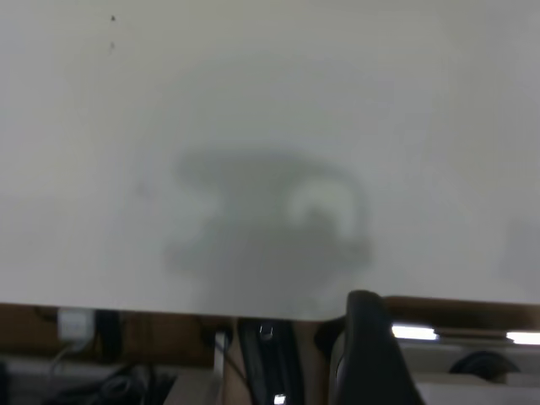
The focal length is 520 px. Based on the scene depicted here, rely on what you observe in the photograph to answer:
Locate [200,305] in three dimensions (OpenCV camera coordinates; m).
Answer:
(-0.062, 0.080, 0.426)

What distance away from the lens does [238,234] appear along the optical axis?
0.422 metres

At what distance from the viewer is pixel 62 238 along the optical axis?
16.82 inches

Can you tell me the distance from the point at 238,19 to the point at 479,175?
0.229 meters

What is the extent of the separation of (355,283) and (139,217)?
18.4 centimetres

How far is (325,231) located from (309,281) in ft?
0.141

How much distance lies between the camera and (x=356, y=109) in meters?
0.414

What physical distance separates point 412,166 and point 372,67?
8.5cm

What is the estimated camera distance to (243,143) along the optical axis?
1.373ft

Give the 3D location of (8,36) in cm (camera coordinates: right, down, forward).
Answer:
(-21.6, -14.0, 42.2)

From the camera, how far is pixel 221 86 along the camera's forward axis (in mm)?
417

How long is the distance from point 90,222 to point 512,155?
34.3 cm

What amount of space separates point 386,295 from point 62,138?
0.959 ft

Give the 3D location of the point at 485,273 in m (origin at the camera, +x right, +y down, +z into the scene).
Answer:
(0.167, 0.052, 0.416)

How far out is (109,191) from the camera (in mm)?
424

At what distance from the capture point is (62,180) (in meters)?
0.425

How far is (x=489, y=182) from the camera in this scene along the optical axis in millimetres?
413

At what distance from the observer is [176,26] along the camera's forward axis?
41.7cm
